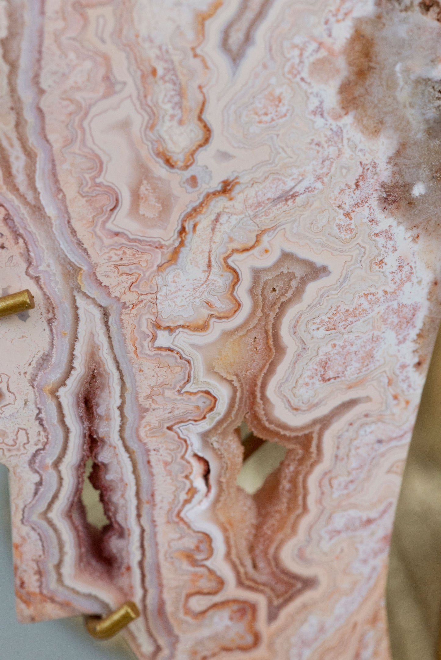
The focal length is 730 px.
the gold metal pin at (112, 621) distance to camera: 18.1 cm
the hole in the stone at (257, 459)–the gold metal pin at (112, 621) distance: 5.4 cm
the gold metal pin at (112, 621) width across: 0.5 cm
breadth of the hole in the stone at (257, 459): 1.0 cm
